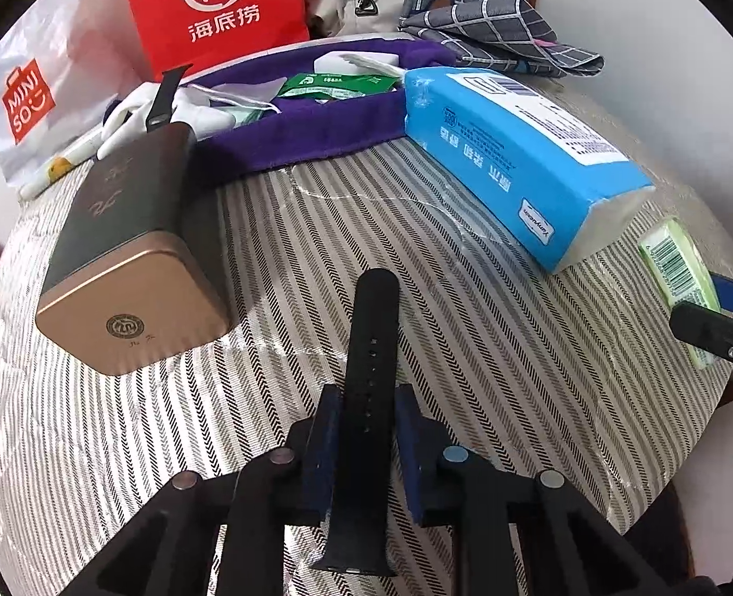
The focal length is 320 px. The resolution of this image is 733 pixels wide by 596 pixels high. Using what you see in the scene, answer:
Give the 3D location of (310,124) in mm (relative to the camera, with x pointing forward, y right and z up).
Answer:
(189, -37, 116)

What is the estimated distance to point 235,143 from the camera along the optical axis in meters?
0.179

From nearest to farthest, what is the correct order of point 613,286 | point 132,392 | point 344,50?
point 132,392 → point 613,286 → point 344,50

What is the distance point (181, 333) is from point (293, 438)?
75 millimetres

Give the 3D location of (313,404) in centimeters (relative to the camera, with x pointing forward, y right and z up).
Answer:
(12.4, -2.2, -4.3)

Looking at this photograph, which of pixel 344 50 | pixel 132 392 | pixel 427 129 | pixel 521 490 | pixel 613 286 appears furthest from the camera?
pixel 344 50

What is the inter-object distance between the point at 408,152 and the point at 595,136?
13.3 cm

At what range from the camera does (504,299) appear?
149 mm

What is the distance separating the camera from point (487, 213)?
180mm

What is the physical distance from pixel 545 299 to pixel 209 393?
169 mm

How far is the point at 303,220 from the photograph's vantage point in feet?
0.586

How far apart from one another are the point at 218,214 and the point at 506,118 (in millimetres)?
178

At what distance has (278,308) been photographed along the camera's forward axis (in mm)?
147

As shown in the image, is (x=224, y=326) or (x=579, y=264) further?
(x=579, y=264)

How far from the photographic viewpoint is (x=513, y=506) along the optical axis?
0.200 feet

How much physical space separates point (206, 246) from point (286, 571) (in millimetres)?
143

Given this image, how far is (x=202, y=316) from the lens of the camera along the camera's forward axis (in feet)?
0.401

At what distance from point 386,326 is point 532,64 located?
1.534ft

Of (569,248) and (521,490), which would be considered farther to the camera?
(569,248)

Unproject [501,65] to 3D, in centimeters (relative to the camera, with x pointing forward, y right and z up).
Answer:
(31.7, 17.8, 31.3)

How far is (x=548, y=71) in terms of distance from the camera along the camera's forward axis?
35.4 cm

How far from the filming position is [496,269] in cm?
15.8

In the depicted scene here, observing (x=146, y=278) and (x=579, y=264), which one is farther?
(x=579, y=264)
